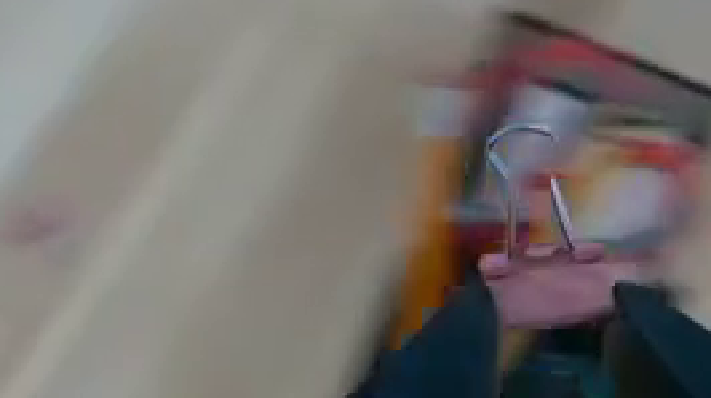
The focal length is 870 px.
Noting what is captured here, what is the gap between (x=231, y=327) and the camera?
35.7cm

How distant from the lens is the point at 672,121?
0.390m

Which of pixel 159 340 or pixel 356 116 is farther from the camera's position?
pixel 356 116

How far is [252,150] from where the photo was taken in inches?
15.02

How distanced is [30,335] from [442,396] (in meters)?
0.311

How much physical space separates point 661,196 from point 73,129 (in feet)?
0.846

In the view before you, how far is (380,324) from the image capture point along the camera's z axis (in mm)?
360

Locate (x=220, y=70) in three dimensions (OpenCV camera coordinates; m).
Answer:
(-0.058, -0.057, 0.393)

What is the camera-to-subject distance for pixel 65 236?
36.7 centimetres

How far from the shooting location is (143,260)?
1.196 feet

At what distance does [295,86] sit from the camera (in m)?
0.391

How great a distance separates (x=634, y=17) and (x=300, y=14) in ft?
0.531

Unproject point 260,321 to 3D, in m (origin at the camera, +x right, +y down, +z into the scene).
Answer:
(-0.037, 0.049, 0.358)

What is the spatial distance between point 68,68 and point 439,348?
1.114 feet

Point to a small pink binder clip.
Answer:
(541, 255)

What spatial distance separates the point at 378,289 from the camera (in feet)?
1.194

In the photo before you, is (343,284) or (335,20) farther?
(335,20)
